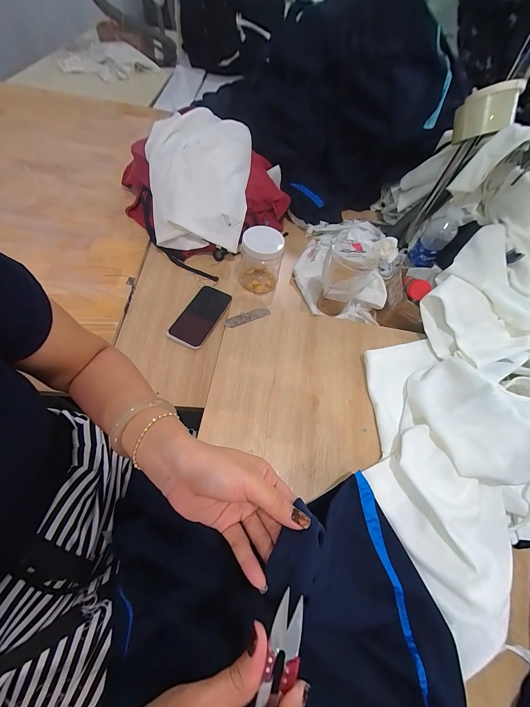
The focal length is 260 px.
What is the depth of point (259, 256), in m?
0.572
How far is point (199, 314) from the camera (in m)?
0.577
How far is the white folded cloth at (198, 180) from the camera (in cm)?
65.6
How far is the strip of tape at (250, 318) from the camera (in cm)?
55.3
